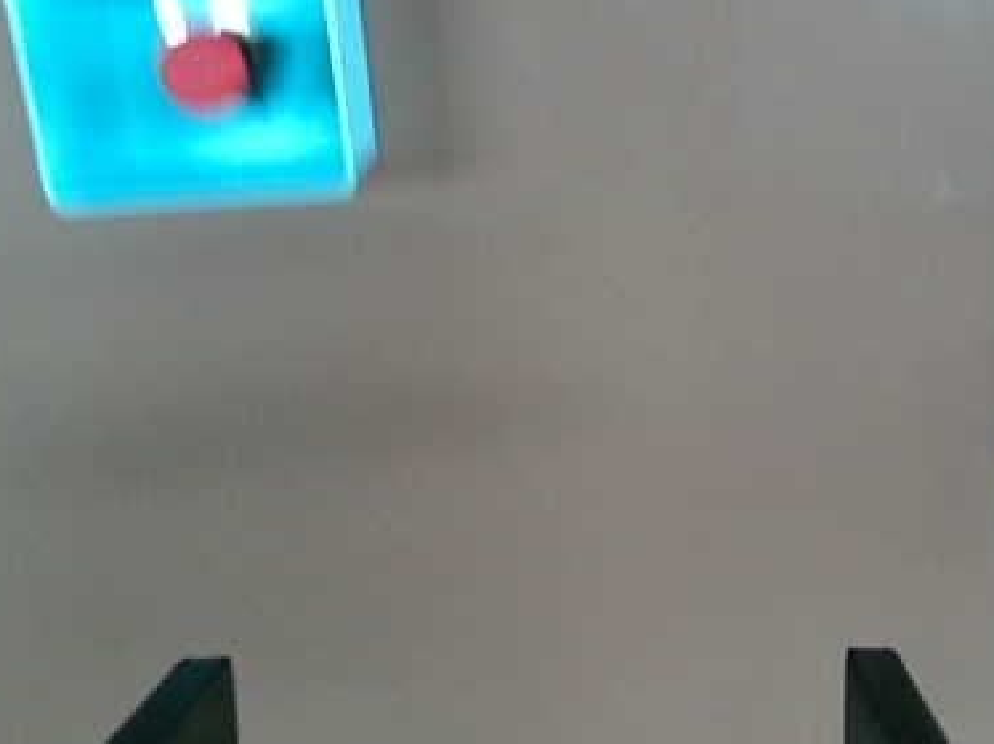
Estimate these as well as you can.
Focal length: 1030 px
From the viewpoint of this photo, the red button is 44.6 centimetres away.
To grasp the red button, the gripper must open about 3.9 centimetres.
